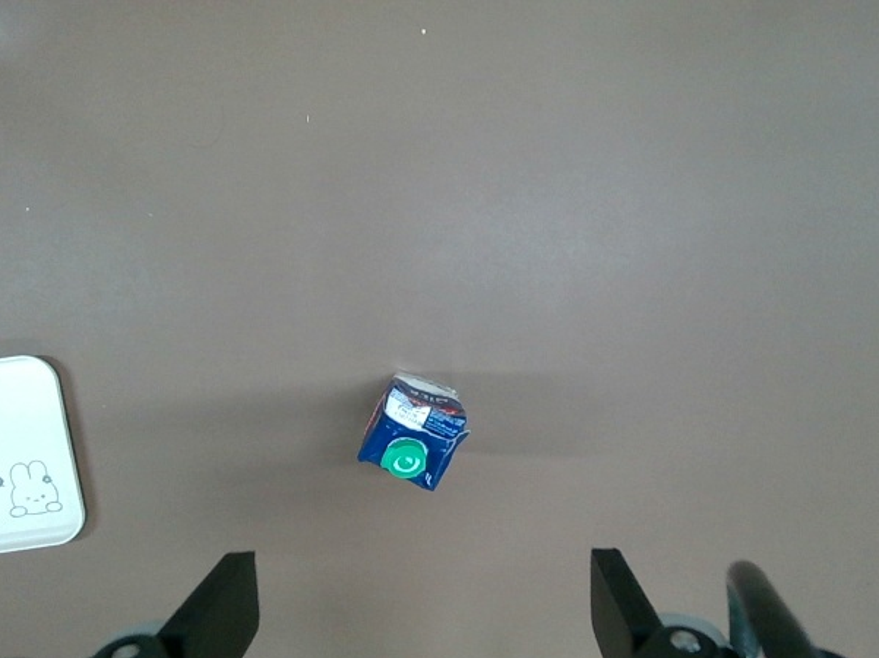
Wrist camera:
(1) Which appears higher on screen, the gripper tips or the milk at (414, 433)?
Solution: The milk at (414, 433).
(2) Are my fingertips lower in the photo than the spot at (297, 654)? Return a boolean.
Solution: False.
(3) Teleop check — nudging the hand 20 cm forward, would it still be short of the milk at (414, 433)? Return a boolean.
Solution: True
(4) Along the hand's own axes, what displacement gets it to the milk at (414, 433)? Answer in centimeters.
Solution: 2.3 cm left; 3.6 cm down; 27.9 cm forward.
